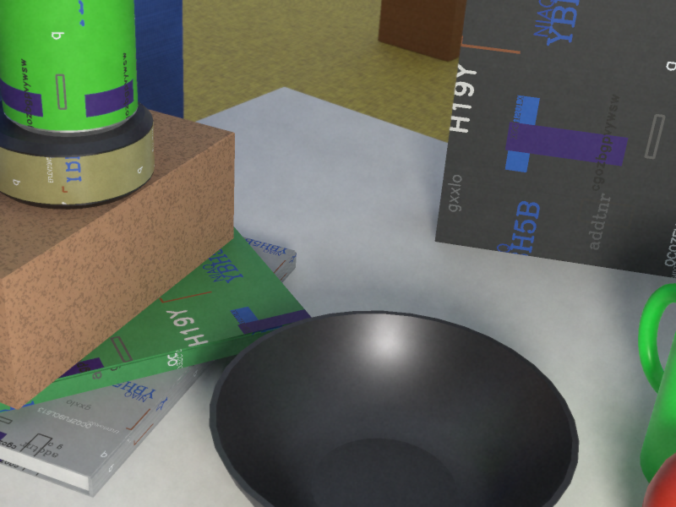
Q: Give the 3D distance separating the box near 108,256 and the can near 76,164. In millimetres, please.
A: Around 52 millimetres.
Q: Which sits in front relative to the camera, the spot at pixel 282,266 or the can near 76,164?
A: The can near 76,164.
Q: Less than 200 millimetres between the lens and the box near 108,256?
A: No.
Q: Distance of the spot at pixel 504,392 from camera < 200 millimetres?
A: No.
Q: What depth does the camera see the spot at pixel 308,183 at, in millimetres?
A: Around 750 millimetres.
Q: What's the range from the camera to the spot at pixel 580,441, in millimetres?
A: Around 513 millimetres.
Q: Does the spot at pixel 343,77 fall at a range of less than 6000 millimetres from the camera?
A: Yes.
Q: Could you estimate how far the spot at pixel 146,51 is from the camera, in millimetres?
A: Around 961 millimetres.
